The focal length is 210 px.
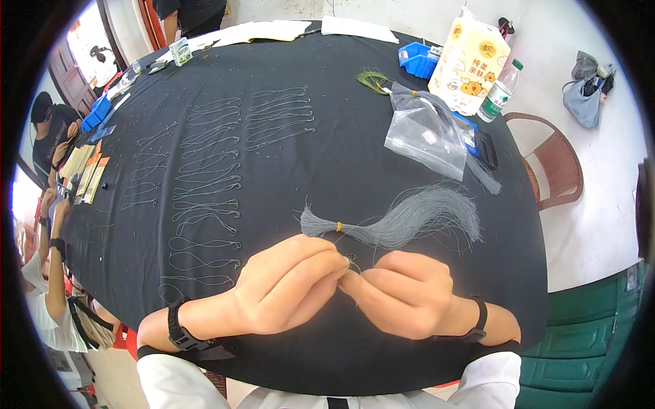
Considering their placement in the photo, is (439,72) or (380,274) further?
(439,72)

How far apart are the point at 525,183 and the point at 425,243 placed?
383 millimetres

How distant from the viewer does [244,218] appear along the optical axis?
289 millimetres

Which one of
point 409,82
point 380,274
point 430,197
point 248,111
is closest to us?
point 380,274

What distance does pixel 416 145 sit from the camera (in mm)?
331

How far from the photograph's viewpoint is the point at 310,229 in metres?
0.291

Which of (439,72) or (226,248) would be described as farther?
(439,72)

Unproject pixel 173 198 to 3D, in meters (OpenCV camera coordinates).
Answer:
(-0.277, -0.021, 0.285)

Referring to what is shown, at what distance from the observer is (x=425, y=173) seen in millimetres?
350

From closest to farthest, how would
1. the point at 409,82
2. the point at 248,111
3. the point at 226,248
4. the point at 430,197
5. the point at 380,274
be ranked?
1. the point at 380,274
2. the point at 226,248
3. the point at 430,197
4. the point at 248,111
5. the point at 409,82

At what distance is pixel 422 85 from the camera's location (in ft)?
1.534

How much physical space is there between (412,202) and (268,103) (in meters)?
0.342

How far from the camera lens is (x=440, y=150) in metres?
0.335

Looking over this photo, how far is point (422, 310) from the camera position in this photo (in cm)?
11.9

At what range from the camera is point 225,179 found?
0.310 meters

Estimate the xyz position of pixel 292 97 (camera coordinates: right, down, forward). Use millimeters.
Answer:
(-88, -240, 393)

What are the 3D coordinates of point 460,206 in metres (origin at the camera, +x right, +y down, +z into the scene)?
(0.228, -0.007, 0.328)

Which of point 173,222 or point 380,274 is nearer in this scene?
point 380,274

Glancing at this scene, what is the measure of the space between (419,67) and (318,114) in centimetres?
33.5

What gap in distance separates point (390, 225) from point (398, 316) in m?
0.196

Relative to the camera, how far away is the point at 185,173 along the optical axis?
305 mm

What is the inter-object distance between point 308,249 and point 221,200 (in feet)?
0.778

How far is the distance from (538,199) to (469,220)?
0.878 m
